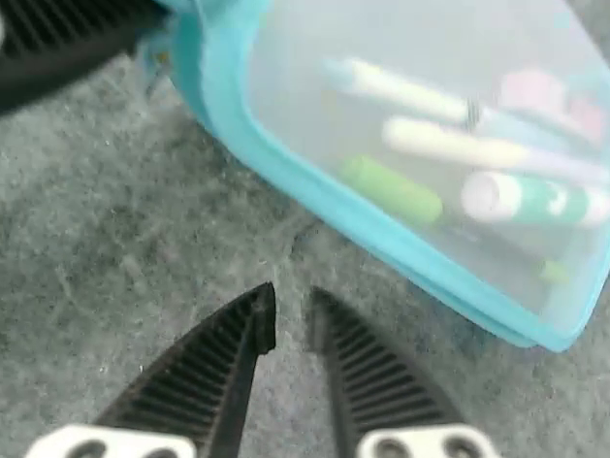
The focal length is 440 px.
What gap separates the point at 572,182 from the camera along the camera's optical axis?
0.756 feet

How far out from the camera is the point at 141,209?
19.2 centimetres

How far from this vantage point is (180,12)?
0.109 m

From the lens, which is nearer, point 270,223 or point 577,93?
point 270,223

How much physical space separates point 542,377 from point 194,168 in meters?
0.192

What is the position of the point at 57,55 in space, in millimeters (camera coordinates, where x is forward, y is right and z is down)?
(92, -51, -36)

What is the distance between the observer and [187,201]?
0.195 metres

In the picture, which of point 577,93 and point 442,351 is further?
point 577,93

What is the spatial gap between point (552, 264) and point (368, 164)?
10.9 cm

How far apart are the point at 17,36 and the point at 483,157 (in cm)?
19.9

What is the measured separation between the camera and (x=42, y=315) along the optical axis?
0.181m

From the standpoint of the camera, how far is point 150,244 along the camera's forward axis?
0.191 m

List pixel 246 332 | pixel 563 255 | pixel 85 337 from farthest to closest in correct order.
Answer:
pixel 563 255 > pixel 85 337 > pixel 246 332

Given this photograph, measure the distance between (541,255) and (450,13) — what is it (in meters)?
0.135

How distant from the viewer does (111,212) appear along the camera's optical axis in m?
0.191

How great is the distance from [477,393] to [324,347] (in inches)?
4.89

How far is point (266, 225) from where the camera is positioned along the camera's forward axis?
0.199 metres

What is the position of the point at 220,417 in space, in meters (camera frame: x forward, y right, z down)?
(0.083, -0.016, 0.036)

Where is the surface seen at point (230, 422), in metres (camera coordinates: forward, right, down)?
(0.090, -0.015, 0.040)

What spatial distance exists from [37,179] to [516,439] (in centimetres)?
24.3

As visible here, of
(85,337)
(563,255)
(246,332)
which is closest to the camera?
(246,332)

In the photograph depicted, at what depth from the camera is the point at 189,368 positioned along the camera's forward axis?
0.315ft

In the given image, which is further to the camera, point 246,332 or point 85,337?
point 85,337
